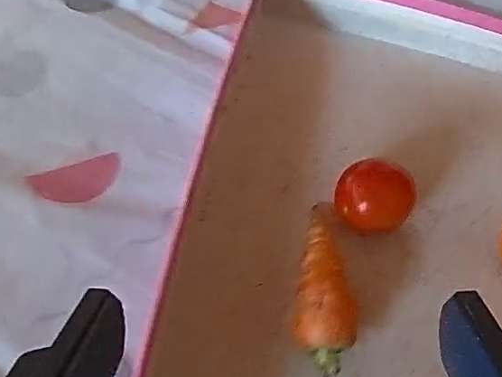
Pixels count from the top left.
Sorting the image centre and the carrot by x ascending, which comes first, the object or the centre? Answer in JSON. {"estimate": "the centre"}
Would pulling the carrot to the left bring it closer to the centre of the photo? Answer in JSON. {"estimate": "yes"}
